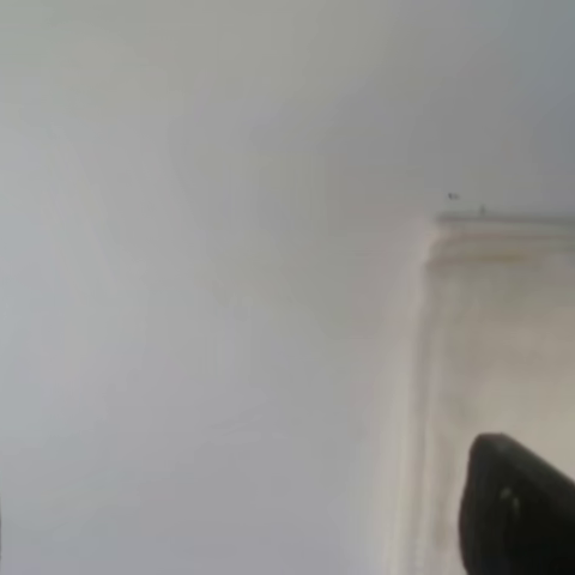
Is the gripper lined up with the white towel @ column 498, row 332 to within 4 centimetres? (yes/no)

No.

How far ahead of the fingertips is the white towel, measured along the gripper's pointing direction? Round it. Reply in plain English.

7 centimetres along the approach axis.

